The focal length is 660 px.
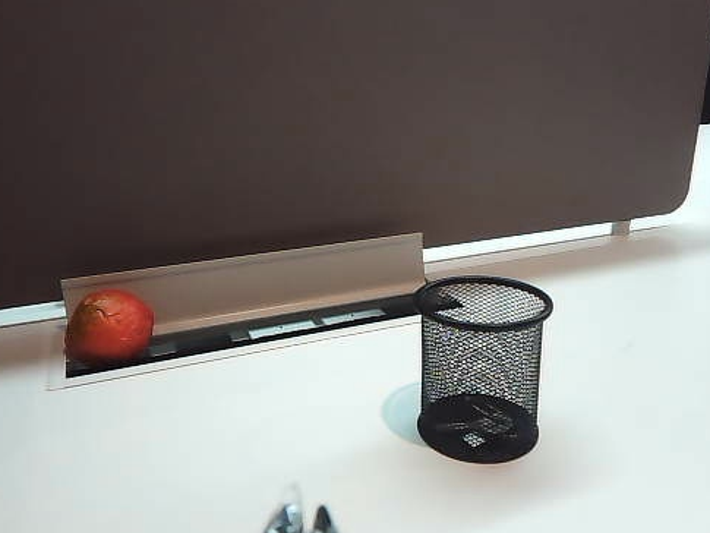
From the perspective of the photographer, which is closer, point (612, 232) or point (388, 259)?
point (388, 259)

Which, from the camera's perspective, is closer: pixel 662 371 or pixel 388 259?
pixel 662 371

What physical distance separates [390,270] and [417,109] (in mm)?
177

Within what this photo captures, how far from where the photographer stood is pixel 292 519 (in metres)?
0.386

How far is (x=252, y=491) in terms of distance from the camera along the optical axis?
0.410 meters

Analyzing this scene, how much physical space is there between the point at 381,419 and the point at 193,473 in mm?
135

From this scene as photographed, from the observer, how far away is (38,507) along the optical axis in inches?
15.95

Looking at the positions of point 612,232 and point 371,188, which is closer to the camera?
point 371,188

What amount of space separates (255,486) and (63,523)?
11.0cm

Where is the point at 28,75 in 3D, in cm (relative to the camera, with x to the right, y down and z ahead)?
(-28.0, -16.4, 57.9)

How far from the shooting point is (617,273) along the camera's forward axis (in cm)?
75.9

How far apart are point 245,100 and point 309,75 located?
0.227 feet

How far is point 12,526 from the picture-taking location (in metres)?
0.389

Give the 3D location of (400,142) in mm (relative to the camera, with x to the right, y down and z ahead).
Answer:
(50, -135, 723)

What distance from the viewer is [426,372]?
17.48 inches

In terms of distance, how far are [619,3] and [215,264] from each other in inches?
21.30

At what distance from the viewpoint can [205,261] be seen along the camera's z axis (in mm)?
693

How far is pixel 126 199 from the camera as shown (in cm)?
64.4

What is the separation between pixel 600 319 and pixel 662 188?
339 millimetres

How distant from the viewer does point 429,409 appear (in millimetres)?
450

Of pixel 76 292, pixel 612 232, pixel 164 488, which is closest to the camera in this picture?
pixel 164 488

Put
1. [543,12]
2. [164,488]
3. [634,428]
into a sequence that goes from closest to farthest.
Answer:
[164,488], [634,428], [543,12]

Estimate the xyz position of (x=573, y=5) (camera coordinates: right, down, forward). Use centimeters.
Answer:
(24.3, -29.1, 73.8)
